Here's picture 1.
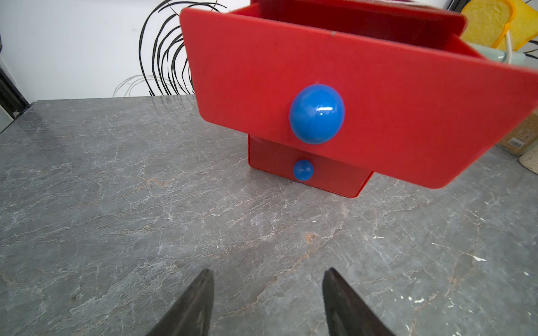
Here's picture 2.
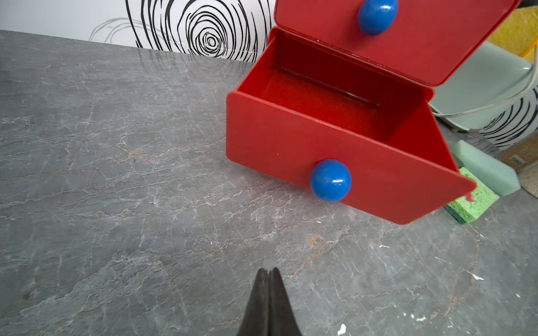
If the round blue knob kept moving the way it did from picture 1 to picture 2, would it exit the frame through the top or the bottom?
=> the bottom
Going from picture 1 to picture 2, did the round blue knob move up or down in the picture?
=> down
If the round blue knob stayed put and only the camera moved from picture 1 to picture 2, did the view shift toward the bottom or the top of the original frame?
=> the top
